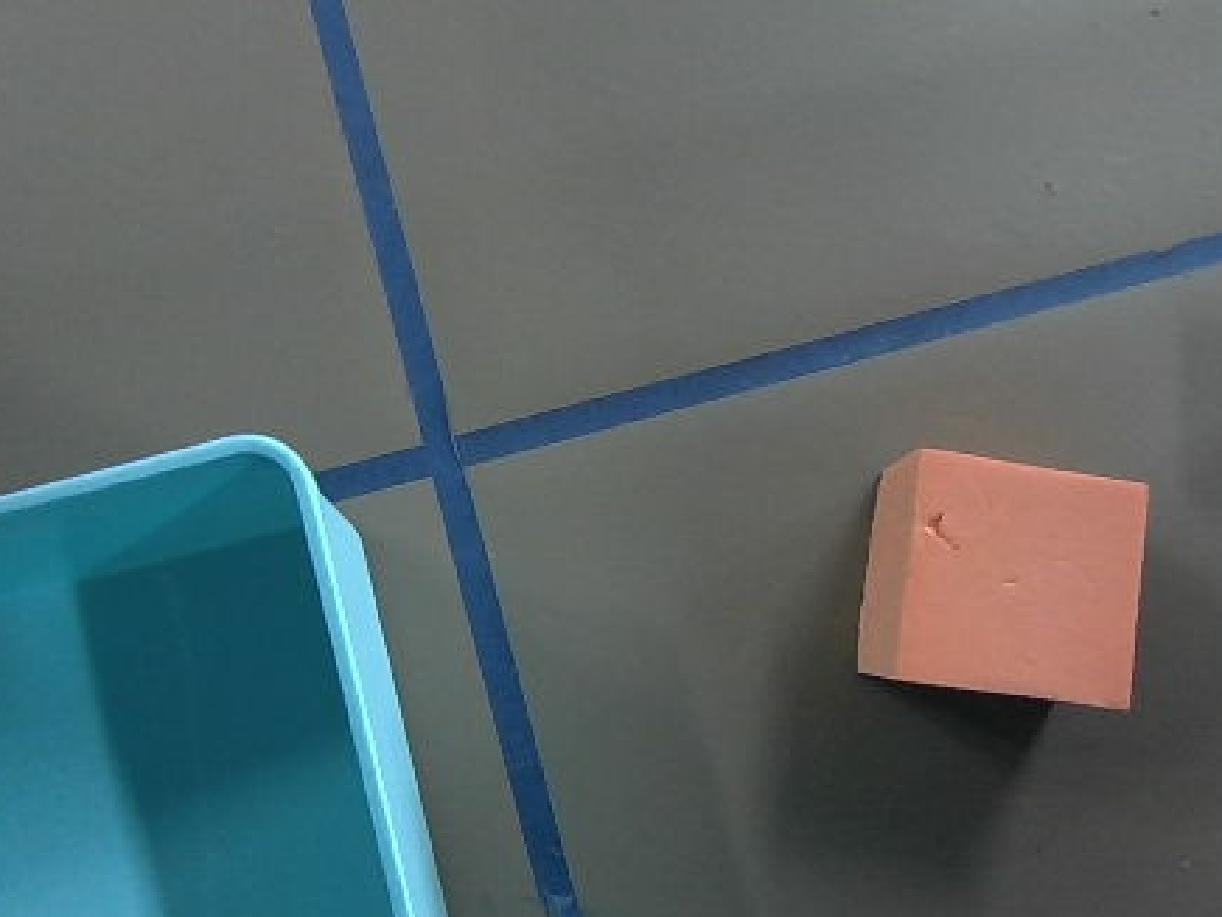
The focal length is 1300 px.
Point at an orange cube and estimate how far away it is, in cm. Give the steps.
Position in the image: (1007, 565)
Endpoints: (871, 559), (1135, 593)
Size in pixels = √((1135 - 871)² + (593 - 559)²) = 266 px
True size ≈ 7.3 cm
Depth = focal length × true size / size in pixels = 1300 × 7.3 / 266 = 35.7 cm
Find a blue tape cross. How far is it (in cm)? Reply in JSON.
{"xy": [396, 265], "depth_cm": 39.8}
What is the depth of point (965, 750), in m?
0.39
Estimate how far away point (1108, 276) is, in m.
0.42
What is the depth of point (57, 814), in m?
0.36
